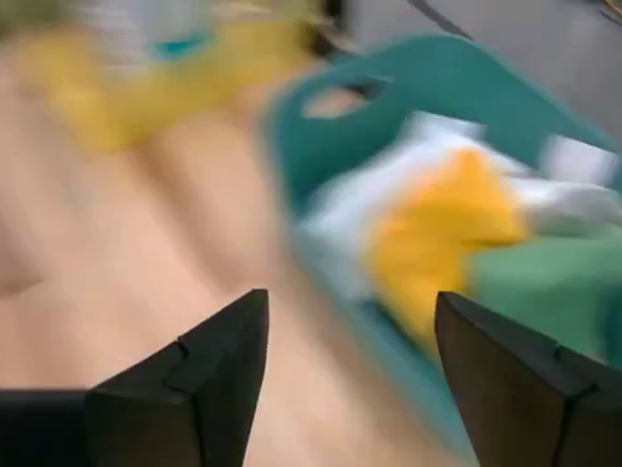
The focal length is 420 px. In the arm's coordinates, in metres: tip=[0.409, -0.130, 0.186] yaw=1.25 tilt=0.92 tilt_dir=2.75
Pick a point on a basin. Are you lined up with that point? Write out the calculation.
Basin: at (482, 78)
Spot straight below the gripper: (305, 425)
Error right in the image ≈ 0.119 m
Error up in the image ≈ 0.217 m
Image right, in the arm's axes = (cos(yaw), sin(yaw)) = (cos(1.25), sin(1.25)) = (0.315, 0.949)
Image up, in the arm's axes = (-sin(yaw), cos(yaw)) = (-0.949, 0.315)
Move = error right × image right + error up × image up = 0.119 × (0.315, 0.949) + 0.217 × (-0.949, 0.315) = (-0.168, 0.181) m
Target = tip + move = (0.409, -0.130) + (-0.168, 0.181) = (0.241, 0.051) m
Distance to move = √((-0.168)² + 0.181²) = 0.247 m
Lined up (within 0.02 m)? 0.247 ≥ 0.02, so no
